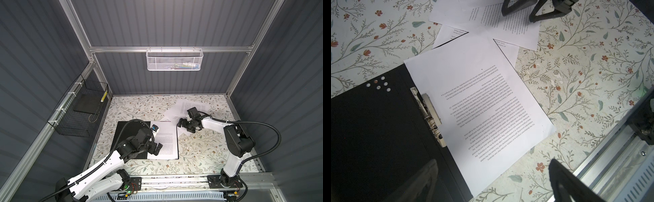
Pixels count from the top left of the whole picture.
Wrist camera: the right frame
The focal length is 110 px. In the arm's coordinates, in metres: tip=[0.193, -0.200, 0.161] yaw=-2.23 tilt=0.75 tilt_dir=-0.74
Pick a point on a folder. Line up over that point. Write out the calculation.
Folder: at (375, 130)
Spot straight below the gripper: (485, 148)
Gap right in the image ≈ -0.221 m
Gap up in the image ≈ 0.032 m
Image right, in the arm's axes = (cos(yaw), sin(yaw)) = (cos(-2.23), sin(-2.23)) = (-0.612, -0.790)
Image up, in the arm's axes = (-sin(yaw), cos(yaw)) = (0.790, -0.612)
Move = gap right × image right + gap up × image up = -0.221 × (-0.612, -0.790) + 0.032 × (0.790, -0.612) = (0.161, 0.155) m
New position = tip + move = (0.193, -0.200) + (0.161, 0.155) = (0.354, -0.045) m
Distance to move = √(0.161² + 0.155²) = 0.223 m
Lined up before the move (within 0.02 m)? 0.223 ≥ 0.02, so no
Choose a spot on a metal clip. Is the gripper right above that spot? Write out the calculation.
Metal clip: at (430, 112)
Spot straight below the gripper: (485, 148)
Gap right in the image ≈ -0.109 m
Gap up in the image ≈ 0.064 m
Image right, in the arm's axes = (cos(yaw), sin(yaw)) = (cos(-2.23), sin(-2.23)) = (-0.612, -0.790)
Image up, in the arm's axes = (-sin(yaw), cos(yaw)) = (0.790, -0.612)
Move = gap right × image right + gap up × image up = -0.109 × (-0.612, -0.790) + 0.064 × (0.790, -0.612) = (0.117, 0.047) m
New position = tip + move = (0.193, -0.200) + (0.117, 0.047) = (0.310, -0.153) m
Distance to move = √(0.117² + 0.047²) = 0.126 m
Lined up (within 0.02 m)? 0.126 ≥ 0.02, so no
